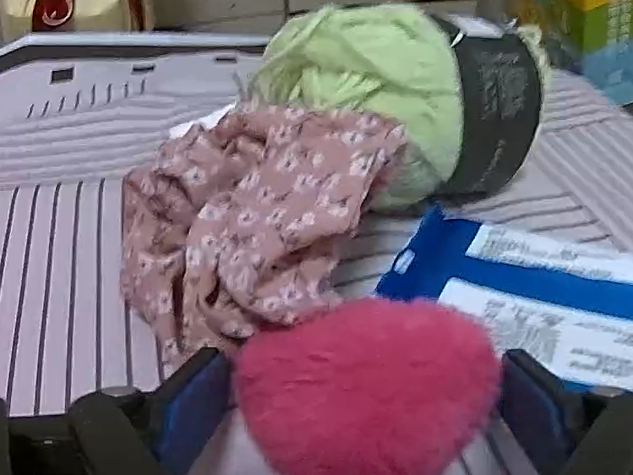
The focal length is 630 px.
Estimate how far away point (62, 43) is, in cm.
41.5
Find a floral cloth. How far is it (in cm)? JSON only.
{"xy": [248, 216], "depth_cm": 16.8}
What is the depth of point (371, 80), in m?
0.212
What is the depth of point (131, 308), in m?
0.209
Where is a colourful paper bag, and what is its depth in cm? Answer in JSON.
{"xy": [595, 4], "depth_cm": 60.7}
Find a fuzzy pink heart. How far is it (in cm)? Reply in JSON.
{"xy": [366, 409], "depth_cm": 14.4}
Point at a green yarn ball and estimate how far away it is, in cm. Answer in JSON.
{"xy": [383, 87], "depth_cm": 21.3}
